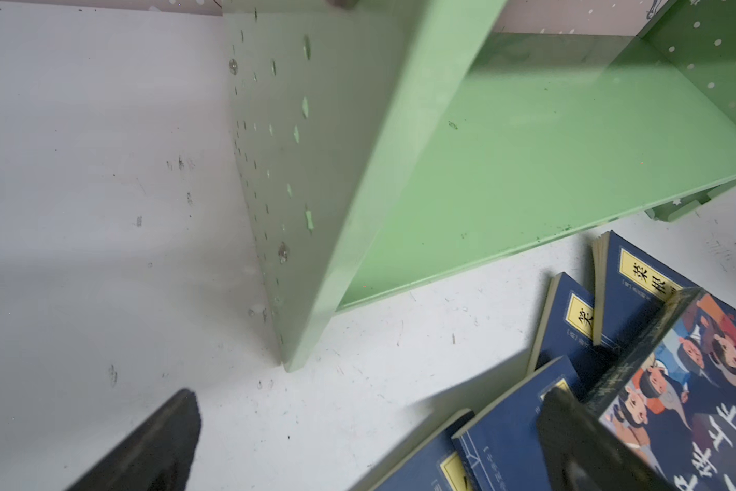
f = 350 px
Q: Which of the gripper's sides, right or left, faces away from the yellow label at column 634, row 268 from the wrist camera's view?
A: left
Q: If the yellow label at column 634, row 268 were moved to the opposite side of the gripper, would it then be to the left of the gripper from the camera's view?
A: yes
